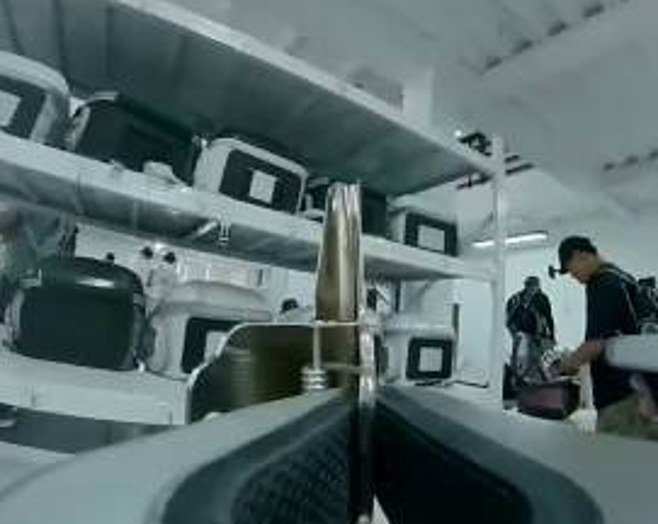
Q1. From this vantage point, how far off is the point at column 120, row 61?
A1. It's roughly 93 centimetres from the lens.

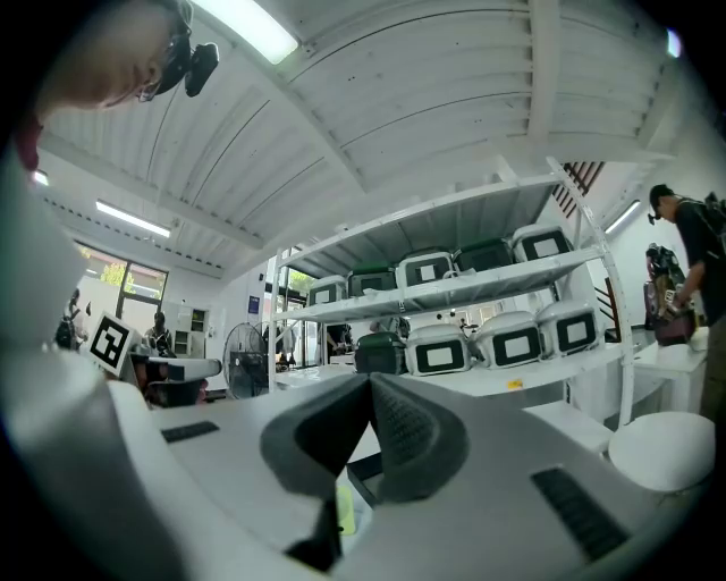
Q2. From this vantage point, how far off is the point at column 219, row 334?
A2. It's roughly 282 centimetres from the lens.

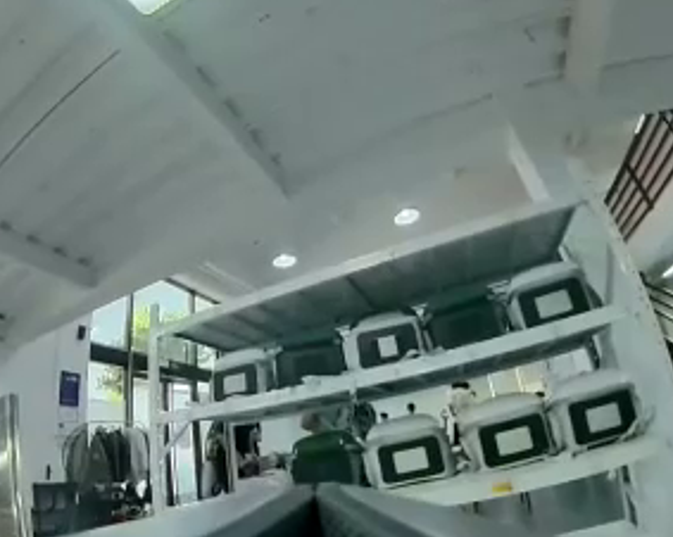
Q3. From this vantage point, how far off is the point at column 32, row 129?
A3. It's roughly 153 centimetres from the lens.

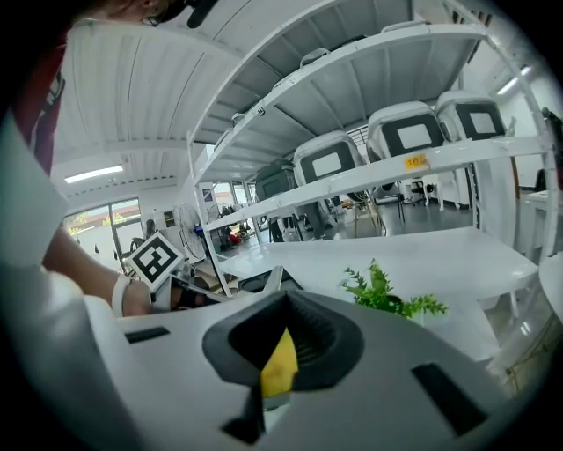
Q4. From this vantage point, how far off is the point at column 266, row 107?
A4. It's roughly 44 centimetres from the lens.

